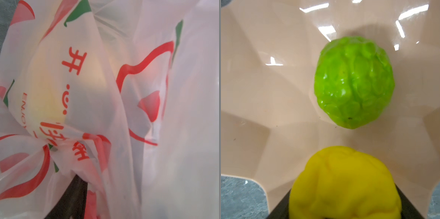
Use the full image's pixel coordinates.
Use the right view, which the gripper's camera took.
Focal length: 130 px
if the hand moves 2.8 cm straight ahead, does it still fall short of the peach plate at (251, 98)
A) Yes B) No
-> A
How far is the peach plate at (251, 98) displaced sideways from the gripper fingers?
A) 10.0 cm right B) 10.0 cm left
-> B
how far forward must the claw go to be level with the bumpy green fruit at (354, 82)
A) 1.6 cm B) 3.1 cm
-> B
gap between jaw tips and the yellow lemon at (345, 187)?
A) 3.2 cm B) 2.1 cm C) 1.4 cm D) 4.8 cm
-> A
